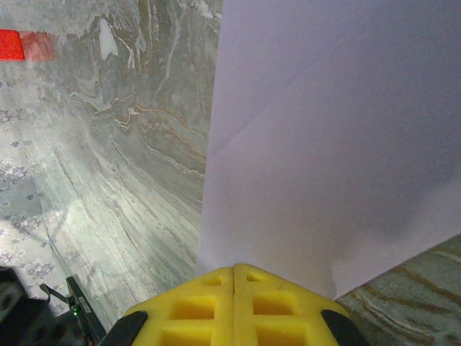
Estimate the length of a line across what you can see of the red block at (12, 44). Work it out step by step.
Physical size: about 3.1 cm
Edges: (12, 30), (12, 60)
Size in pixels = 60 - 30 = 30 px
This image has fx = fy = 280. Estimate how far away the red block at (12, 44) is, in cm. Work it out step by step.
Depth = focal length * physical size / size in pixels = 280 * 3.1 / 30 = 28.9 cm
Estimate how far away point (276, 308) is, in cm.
7.2
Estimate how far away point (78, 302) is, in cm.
41.8
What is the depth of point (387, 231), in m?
0.055
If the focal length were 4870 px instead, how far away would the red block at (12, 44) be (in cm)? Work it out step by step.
Depth = focal length * physical size / size in pixels = 4870 * 3.1 / 30 = 503.2 cm
